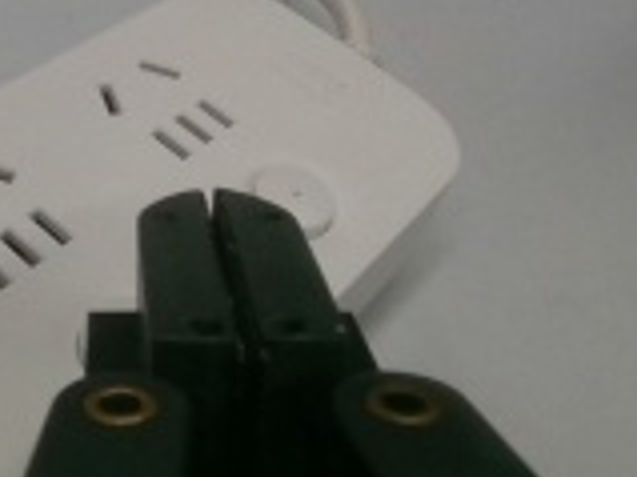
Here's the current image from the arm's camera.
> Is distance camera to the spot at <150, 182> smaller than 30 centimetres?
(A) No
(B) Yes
B
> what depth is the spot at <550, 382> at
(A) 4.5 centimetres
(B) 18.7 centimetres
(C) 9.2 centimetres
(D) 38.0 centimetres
B
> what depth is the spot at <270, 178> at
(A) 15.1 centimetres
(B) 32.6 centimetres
A
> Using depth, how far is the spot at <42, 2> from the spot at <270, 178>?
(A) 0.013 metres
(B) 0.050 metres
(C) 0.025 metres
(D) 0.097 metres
D
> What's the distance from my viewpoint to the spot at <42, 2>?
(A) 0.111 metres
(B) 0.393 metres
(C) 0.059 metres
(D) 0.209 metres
D
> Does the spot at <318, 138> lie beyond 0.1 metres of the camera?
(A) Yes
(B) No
A
